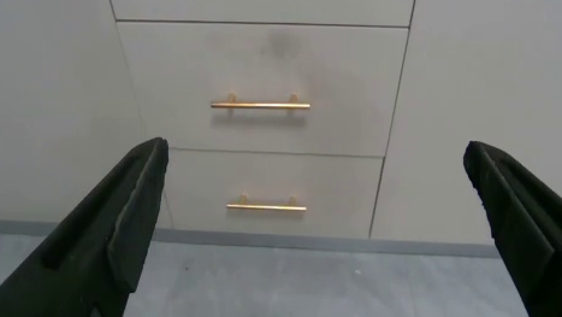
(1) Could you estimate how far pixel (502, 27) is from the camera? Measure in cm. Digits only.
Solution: 51.1
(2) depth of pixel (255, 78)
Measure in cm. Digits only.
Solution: 57.9
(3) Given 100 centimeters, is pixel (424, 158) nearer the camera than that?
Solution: Yep.
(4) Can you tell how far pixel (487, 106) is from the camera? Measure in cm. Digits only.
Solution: 58.4
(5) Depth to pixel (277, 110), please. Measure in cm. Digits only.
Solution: 61.0
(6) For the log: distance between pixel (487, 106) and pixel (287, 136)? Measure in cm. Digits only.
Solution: 30.8
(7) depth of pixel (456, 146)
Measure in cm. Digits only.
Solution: 63.2
